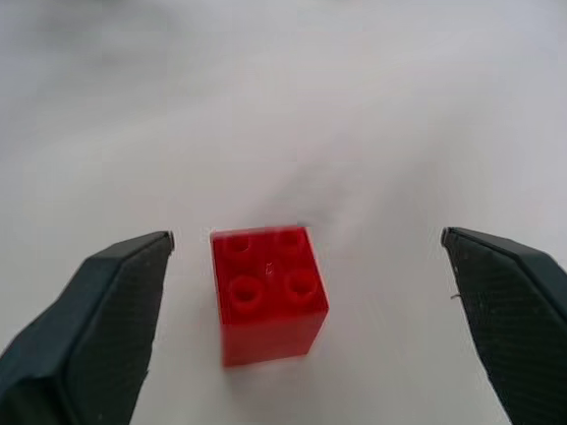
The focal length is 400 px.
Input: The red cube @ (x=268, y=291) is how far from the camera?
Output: It's 12.1 centimetres away.
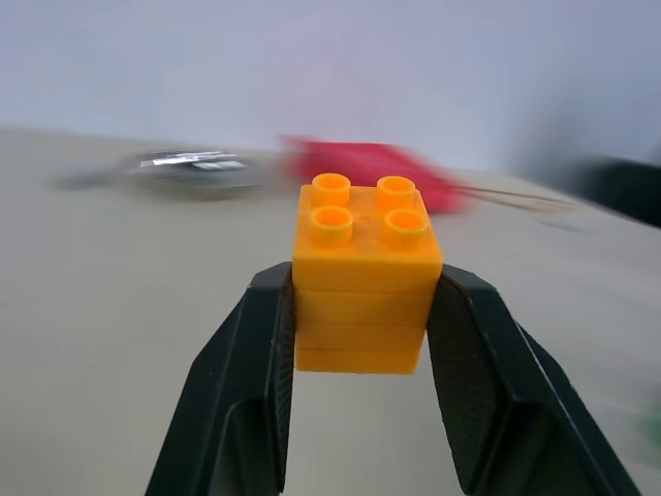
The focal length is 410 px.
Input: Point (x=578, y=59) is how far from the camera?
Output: It's 83.3 centimetres away.
